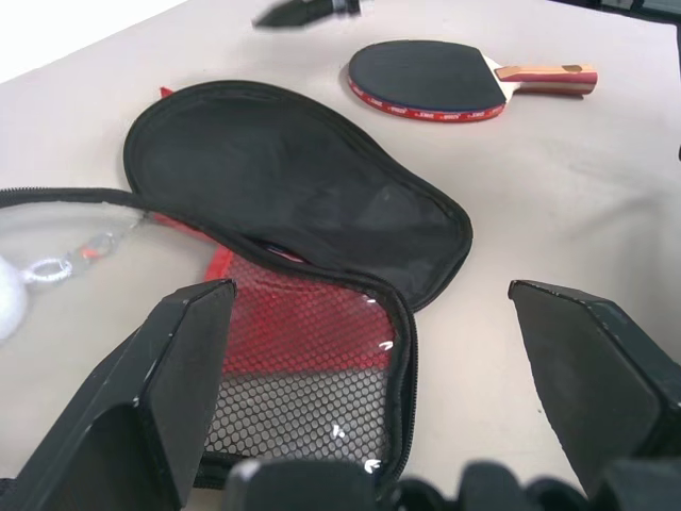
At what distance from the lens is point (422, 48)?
448 mm

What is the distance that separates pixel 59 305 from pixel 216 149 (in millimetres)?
150

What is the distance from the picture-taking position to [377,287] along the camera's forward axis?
223mm

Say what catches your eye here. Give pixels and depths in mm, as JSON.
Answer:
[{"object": "paddle", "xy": [431, 80], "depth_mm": 402}]

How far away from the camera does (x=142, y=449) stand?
6.1cm

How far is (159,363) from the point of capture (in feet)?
0.207

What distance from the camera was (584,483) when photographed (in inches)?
2.86

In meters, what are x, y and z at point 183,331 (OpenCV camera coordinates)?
(-0.027, 0.013, 0.071)

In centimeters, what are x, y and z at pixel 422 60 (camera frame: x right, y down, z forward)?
(8.5, -20.3, 42.8)

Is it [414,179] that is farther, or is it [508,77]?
[508,77]

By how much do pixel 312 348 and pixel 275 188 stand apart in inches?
5.24

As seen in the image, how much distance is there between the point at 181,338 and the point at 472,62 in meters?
0.457

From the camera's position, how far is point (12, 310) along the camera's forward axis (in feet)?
0.699

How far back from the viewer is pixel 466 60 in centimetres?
43.8

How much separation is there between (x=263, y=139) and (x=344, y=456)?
0.783 ft

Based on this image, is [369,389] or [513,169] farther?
[513,169]

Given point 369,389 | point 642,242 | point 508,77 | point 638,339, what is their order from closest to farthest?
point 638,339 < point 369,389 < point 642,242 < point 508,77

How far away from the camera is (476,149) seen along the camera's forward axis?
1.139ft
